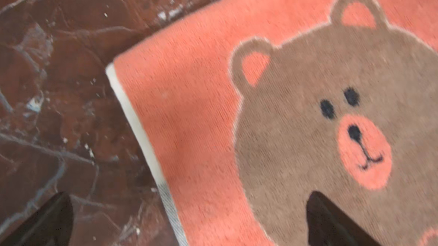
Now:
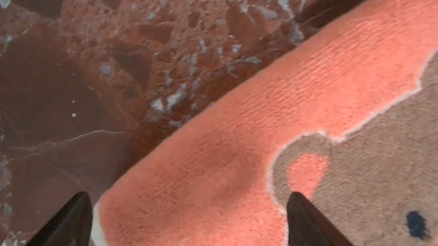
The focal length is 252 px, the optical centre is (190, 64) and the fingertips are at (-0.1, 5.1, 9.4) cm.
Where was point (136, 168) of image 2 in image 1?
[139, 44]
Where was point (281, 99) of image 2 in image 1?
[240, 14]
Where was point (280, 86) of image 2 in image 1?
[240, 5]
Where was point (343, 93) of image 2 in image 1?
[280, 16]
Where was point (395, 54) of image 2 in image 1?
out of view
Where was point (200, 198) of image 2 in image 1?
[181, 65]
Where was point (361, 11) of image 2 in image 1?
out of view
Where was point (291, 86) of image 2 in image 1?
[247, 6]
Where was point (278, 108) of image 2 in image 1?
[237, 19]
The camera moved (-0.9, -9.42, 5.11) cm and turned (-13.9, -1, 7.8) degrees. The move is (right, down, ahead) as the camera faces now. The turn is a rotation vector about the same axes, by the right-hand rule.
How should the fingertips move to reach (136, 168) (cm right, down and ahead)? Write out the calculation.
Same point in image 1: (139, 44)
Lens distortion: small
Corrected for the turn = (139, 44) rotated by (13.9, 1, -7.8) degrees = (135, -12)
Disparity in y = -12 - 168 = -180 px
Pixels from centre = -12 - 64 = -76 px
Depth = (focal length * move down - pixels from centre * move ahead) / disparity = (252 * (-9.42) - (-76) * 5.11) / (-180) = (-2373.84 - (-388.36)) / (-180) = -1985.48 / (-180) = 11.0 cm
Right of the camera: about -2.3 cm
Down from the camera: about 4.2 cm
From the fingertips = (right, down, depth) - fingertips = (-2.3, 4.2, 11.0) - (-0.1, 5.1, 9.4) = (-2.2, -0.9, 1.6) cm
Between the fingers? no
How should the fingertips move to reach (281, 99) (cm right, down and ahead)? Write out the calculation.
Same point in image 1: (240, 14)
Lens distortion: small
Corrected for the turn = (240, 14) rotated by (13.9, 1, -7.8) degrees = (237, -62)
Disparity in y = -62 - 99 = -161 px
Pixels from centre = -62 - 64 = -126 px
Depth = (focal length * move down - pixels from centre * move ahead) / disparity = (252 * (-9.42) - (-126) * 5.11) / (-161) = (-2373.84 - (-643.86)) / (-161) = -1729.98 / (-161) = 10.7 cm
Right of the camera = (x - centre x) * depth / focal length = (281 - 190) * 10.7 / 252 = 3.9 cm
Down from the camera = (y - centre y) * depth / focal length = (99 - 64) * 10.7 / 252 = 1.5 cm
From the fingertips = (right, down, depth) - fingertips = (3.9, 1.5, 10.7) - (-0.1, 5.1, 9.4) = (4.0, -3.6, 1.3) cm
Between the fingers? no
